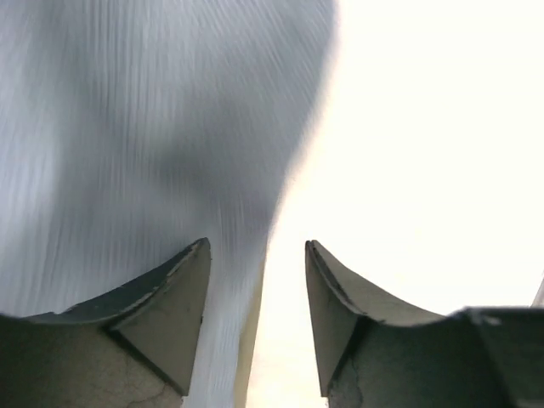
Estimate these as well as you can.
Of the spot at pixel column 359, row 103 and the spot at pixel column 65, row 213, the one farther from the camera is the spot at pixel column 359, row 103.
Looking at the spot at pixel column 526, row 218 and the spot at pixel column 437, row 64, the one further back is the spot at pixel column 526, row 218.
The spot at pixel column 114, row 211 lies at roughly 15.8 cm from the camera.
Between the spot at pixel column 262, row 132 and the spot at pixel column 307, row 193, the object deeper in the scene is the spot at pixel column 307, row 193.
